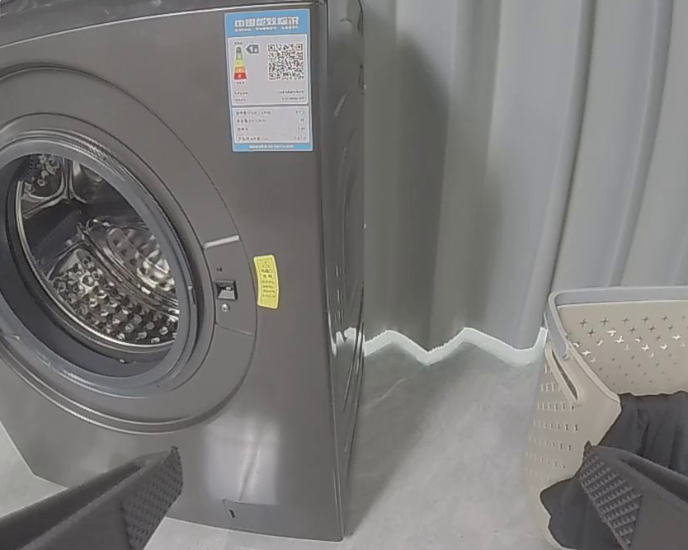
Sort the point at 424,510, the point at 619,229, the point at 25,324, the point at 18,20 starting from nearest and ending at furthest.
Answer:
the point at 18,20 < the point at 25,324 < the point at 424,510 < the point at 619,229

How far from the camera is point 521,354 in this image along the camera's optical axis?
102.9 centimetres

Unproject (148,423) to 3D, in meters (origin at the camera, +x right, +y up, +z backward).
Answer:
(-0.264, -0.202, -0.540)

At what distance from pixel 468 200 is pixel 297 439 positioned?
639 mm

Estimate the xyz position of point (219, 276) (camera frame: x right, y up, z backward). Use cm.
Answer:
(-12.2, -0.2, -41.2)

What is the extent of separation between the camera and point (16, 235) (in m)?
0.509

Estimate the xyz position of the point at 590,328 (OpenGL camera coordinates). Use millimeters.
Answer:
(399, -93, -631)

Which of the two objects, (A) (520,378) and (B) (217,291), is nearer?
(B) (217,291)

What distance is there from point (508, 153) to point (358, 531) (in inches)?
31.37

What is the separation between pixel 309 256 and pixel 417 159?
1.852ft

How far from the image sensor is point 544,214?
865 mm

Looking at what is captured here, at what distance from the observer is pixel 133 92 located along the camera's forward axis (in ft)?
1.081

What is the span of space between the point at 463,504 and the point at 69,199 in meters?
0.914

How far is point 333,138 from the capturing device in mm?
358

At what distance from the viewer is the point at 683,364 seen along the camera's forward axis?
0.650 meters

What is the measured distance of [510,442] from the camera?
0.795 metres

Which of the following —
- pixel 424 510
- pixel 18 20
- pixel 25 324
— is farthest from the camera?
pixel 424 510

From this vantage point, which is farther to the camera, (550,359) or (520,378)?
(520,378)

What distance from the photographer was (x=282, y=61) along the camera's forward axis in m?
0.302

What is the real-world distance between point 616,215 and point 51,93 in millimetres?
1023

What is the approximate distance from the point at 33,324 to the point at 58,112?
31.4 cm

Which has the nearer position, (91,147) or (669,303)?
(91,147)

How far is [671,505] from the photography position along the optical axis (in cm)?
6.1
